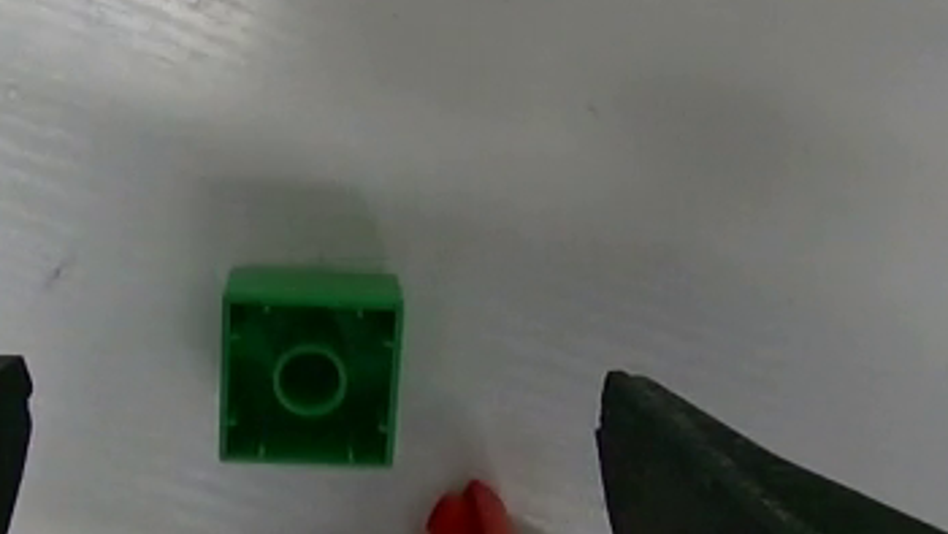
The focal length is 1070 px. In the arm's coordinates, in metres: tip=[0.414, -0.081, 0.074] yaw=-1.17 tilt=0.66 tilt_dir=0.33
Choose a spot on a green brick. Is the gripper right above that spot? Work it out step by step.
Green brick: at (310, 370)
Spot straight below the gripper: (304, 319)
Offset right in the picture ≈ 0.001 m
Offset up in the picture ≈ -0.010 m
Picture right, in the arm's axes = (cos(yaw), sin(yaw)) = (cos(-1.17), sin(-1.17)) = (0.390, -0.921)
Picture up, in the arm's axes = (-sin(yaw), cos(yaw)) = (0.921, 0.390)
Move = offset right × picture right + offset up × picture up = 0.001 × (0.390, -0.921) + (-0.010) × (0.921, 0.390) = (-0.009, -0.005) m
Target = tip + move = (0.414, -0.081) + (-0.009, -0.005) = (0.405, -0.086) m
Distance to move = √((-0.009)² + (-0.005)²) = 0.010 m
Lined up (within 0.02 m)? 0.010 < 0.02, so yes
